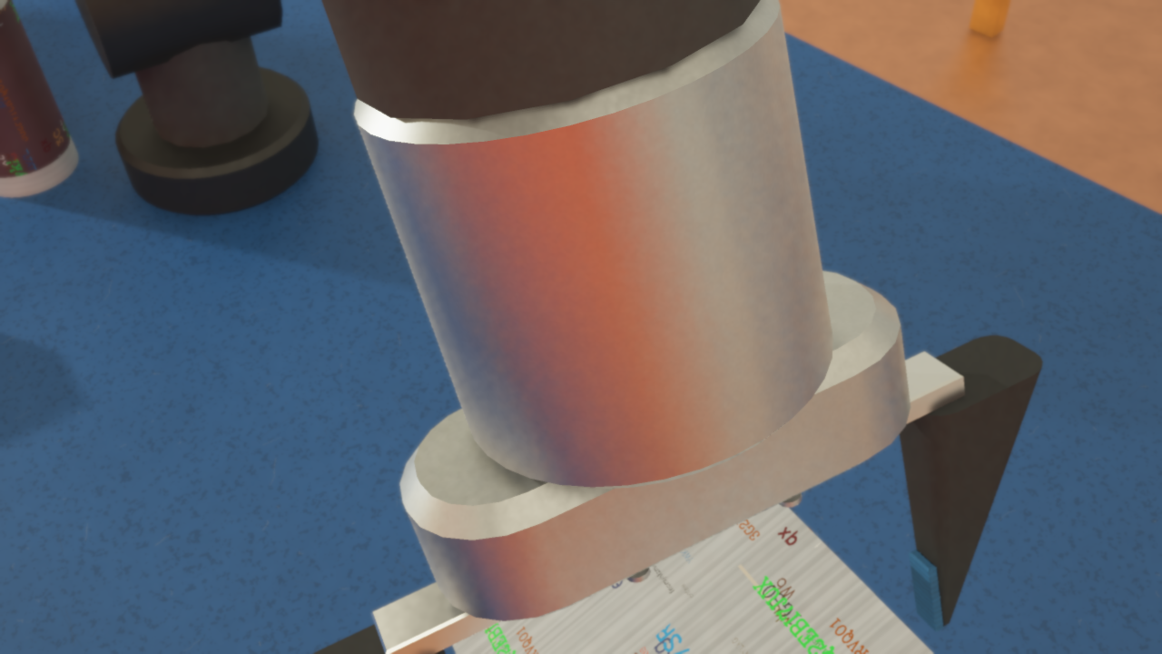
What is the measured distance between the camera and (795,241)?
0.19 meters

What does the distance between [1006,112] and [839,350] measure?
80.12 inches

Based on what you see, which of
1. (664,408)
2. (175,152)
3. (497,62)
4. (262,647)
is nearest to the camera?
(497,62)

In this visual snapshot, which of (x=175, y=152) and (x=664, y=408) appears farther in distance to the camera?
(x=175, y=152)

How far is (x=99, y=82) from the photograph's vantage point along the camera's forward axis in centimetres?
79.3

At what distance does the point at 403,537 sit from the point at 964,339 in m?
0.30

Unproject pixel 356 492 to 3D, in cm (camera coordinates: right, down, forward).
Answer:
(-10.5, 7.7, 53.6)

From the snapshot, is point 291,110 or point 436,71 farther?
point 291,110

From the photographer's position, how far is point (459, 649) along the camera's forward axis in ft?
1.04

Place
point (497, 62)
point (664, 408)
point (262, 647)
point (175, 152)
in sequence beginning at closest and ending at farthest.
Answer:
point (497, 62)
point (664, 408)
point (262, 647)
point (175, 152)

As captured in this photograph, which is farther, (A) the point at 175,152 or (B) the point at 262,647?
(A) the point at 175,152

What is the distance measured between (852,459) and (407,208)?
101 mm

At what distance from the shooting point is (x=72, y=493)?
0.54 m

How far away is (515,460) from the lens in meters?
0.20

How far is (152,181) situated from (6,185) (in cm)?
10.4

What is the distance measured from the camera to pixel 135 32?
599mm

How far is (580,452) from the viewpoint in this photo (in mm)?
190

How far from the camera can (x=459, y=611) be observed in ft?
0.73

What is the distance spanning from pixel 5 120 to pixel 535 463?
59.3 centimetres

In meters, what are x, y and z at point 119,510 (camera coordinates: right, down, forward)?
(-0.215, 0.085, 0.534)

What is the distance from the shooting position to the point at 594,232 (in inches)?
6.58

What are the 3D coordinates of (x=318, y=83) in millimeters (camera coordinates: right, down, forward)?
(-179, -166, 782)

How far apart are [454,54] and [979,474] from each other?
0.16 metres
